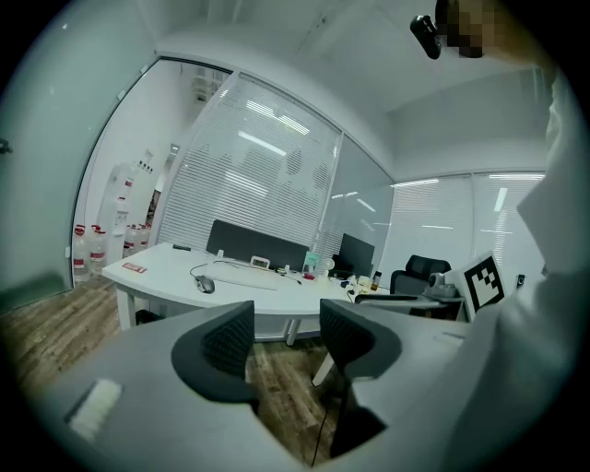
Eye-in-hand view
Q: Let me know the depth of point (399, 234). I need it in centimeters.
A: Approx. 177.5 centimeters.
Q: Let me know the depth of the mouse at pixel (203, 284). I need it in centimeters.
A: Approx. 42.9 centimeters.
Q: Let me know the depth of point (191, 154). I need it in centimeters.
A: Approx. 78.4 centimeters.
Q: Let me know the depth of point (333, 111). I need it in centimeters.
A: Approx. 131.6 centimeters.
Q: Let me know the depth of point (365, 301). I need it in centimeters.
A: Approx. 13.4 centimeters.
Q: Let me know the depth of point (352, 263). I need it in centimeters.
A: Approx. 134.2 centimeters.
